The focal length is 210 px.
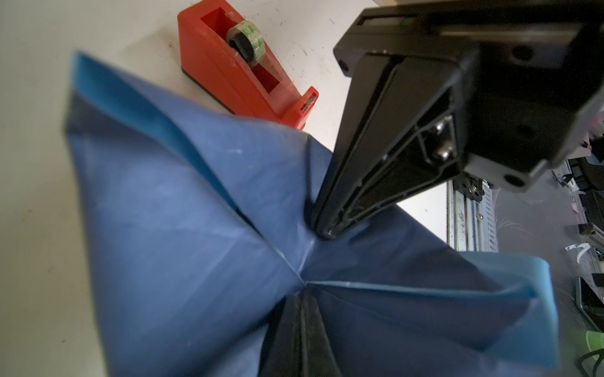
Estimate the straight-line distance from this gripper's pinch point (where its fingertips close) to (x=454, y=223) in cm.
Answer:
38.4

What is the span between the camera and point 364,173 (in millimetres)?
103

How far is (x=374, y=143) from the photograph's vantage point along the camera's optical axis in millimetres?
99

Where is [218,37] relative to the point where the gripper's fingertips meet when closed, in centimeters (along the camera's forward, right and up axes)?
(10.8, -8.0, 18.6)

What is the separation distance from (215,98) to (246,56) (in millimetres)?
68

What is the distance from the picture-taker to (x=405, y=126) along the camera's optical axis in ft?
0.29

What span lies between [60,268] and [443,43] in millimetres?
278

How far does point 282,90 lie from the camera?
232 mm

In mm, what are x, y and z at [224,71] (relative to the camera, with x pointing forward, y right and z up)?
(215, -77, 111)

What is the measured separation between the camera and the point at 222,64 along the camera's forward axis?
0.692 ft

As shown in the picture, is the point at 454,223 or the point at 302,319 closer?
the point at 302,319

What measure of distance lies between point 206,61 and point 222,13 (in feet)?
0.16

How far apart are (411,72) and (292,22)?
34.4 centimetres

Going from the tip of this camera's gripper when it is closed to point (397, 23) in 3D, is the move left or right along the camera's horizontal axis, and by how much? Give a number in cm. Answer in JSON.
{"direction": "right", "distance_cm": 4.8}

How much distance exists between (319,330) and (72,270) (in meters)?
0.21

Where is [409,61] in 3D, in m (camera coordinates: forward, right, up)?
(0.092, 0.047, 0.052)

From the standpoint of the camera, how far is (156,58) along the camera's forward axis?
241mm

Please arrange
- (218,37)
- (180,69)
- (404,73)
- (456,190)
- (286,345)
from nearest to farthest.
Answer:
(286,345) < (404,73) < (218,37) < (180,69) < (456,190)

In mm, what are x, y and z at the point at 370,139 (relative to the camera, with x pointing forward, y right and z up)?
(100, 33, 21)

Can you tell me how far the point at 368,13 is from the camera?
0.12 meters

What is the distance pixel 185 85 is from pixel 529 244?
690 millimetres

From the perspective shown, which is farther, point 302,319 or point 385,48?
point 385,48

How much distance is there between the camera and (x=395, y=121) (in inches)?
3.63

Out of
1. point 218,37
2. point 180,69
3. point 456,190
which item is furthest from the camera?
point 456,190

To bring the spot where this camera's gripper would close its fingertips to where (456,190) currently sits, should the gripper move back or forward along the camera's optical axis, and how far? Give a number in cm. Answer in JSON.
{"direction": "forward", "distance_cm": 30.7}

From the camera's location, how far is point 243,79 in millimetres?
214
